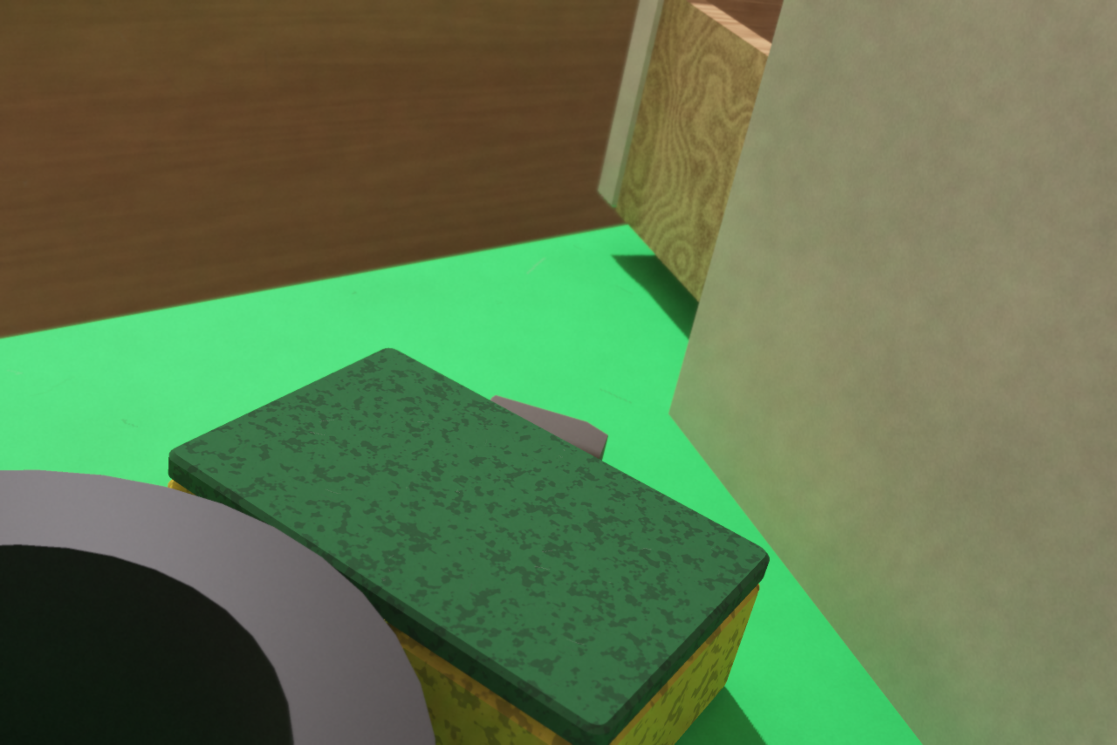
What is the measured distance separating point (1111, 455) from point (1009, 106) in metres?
0.064

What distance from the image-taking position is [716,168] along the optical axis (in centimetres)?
35.5

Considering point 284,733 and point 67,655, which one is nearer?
point 284,733

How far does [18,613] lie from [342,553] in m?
0.051

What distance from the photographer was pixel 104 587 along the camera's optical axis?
0.596 ft

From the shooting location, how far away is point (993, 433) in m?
0.225

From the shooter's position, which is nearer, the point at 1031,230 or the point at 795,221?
the point at 1031,230

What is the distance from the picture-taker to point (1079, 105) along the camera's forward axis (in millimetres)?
204

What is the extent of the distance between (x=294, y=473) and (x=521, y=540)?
4.4 centimetres

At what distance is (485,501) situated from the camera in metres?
0.229

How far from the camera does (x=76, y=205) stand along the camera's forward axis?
0.493 metres

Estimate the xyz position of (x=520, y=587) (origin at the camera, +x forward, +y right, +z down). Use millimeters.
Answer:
(210, -6, 37)

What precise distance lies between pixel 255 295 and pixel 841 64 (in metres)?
0.177

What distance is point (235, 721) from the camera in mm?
181

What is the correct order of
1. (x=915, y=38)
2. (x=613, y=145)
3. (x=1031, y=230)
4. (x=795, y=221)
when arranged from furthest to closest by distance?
1. (x=613, y=145)
2. (x=795, y=221)
3. (x=915, y=38)
4. (x=1031, y=230)

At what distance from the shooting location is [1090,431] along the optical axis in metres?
0.204

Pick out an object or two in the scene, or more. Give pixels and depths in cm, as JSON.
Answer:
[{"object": "sponge", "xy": [494, 555], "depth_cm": 21.6}]

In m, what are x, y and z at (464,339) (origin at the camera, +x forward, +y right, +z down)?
(0.351, -0.027, -0.009)
